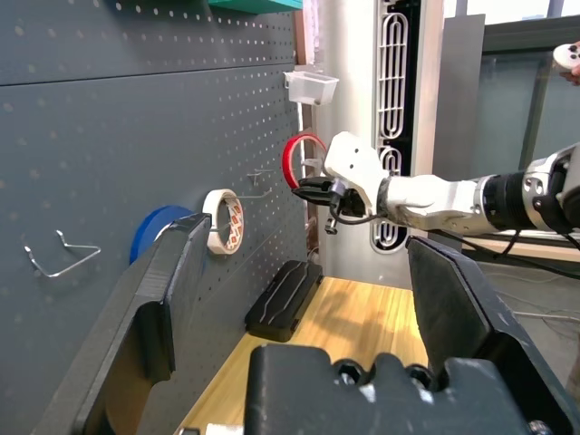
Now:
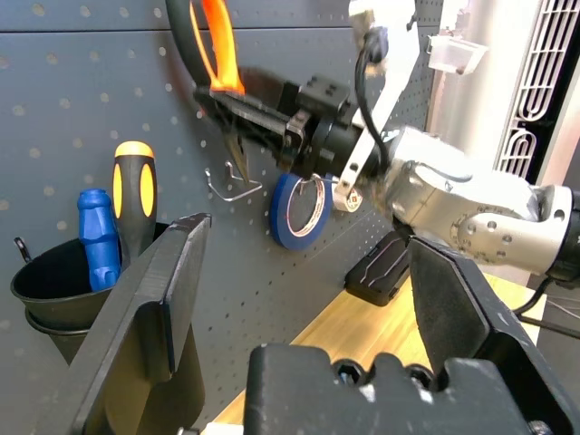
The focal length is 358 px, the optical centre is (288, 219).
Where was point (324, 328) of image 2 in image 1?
[229, 380]
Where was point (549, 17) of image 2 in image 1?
[385, 50]
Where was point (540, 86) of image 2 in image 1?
[393, 108]
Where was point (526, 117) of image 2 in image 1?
[388, 135]
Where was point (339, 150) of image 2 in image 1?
moved
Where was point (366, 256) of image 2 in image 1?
[264, 293]
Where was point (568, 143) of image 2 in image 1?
[426, 154]
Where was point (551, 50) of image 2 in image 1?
[394, 77]
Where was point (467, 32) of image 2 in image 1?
[324, 66]
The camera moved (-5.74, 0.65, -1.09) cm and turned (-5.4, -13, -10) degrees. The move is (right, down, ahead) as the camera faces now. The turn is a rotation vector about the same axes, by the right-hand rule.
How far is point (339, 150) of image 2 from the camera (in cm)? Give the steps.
Match in image 1: it moved, so can't triangulate
Estimated depth ≈ 27.6 cm
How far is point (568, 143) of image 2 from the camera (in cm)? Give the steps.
Match in image 1: (426, 154)
Lens distortion: too large to triangulate
Estimated depth ≈ 80.4 cm
